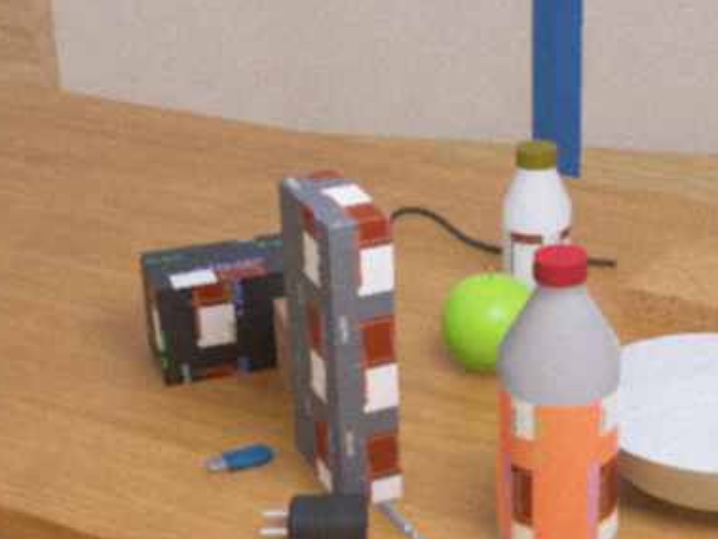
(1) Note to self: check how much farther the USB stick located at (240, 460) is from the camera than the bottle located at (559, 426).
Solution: By about 6.4 inches.
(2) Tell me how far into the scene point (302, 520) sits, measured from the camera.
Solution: Close to 37.4 inches.
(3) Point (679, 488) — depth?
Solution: Looks like 36.7 inches.
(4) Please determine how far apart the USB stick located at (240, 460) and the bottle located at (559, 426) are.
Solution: Close to 9.8 inches.
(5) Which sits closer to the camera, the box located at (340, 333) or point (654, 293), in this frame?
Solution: The box located at (340, 333) is the nearer one.
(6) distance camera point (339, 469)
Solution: Approximately 39.0 inches.
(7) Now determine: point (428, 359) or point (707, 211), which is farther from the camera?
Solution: Point (707, 211) lies farther out.
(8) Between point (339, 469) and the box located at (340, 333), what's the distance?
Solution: It's about 3.7 inches.
